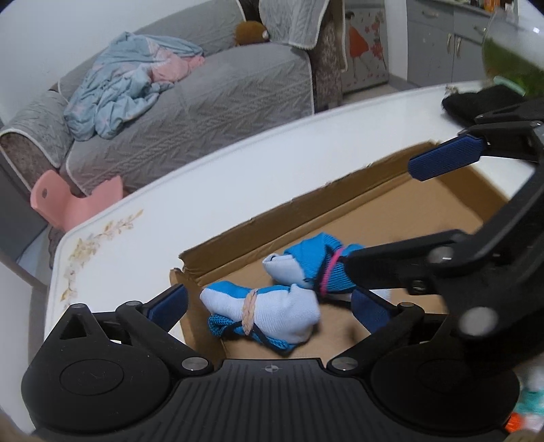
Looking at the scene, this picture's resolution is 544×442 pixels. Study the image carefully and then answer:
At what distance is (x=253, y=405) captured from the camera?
0.044m

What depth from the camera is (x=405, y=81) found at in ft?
4.252

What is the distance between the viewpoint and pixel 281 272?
0.204m

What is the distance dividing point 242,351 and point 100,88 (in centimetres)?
127.5

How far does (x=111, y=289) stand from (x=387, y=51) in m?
1.858

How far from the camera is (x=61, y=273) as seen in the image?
319 millimetres

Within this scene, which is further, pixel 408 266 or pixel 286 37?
pixel 286 37

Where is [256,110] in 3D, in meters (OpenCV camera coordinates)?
(-0.065, -0.514, 1.012)

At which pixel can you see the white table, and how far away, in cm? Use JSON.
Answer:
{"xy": [238, 177], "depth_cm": 35.0}

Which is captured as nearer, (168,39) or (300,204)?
(300,204)

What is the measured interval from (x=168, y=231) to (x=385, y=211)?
0.268 metres

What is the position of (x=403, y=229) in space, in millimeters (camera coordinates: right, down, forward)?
(139, 0, 242)

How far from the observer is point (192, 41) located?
1119 millimetres

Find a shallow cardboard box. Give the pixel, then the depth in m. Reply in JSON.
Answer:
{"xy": [340, 190], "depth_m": 0.254}

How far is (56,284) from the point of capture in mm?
307

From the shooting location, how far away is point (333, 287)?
18.9cm

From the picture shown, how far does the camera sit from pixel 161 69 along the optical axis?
955 mm

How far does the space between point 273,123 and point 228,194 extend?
87.4cm

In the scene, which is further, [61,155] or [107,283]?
[61,155]
